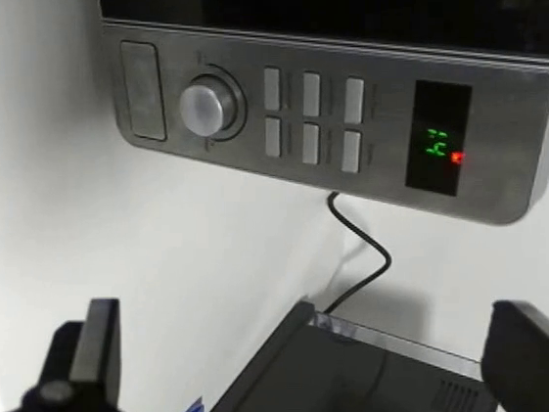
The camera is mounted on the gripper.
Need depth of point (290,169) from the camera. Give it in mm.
376 mm from the camera.
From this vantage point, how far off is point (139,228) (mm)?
486 mm from the camera.
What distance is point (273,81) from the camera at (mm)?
About 355 mm from the camera.
